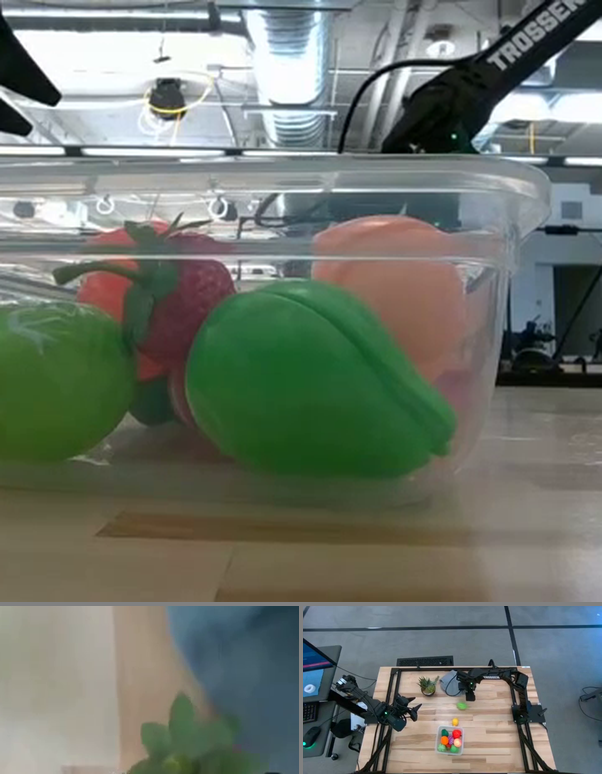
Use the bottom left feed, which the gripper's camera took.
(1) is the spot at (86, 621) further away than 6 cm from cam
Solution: yep
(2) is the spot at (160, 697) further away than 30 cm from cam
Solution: nope
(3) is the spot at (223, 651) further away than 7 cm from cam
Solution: yep
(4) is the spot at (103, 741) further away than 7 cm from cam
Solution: yep
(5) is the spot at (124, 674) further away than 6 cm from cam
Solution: yep
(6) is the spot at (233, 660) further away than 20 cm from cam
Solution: nope
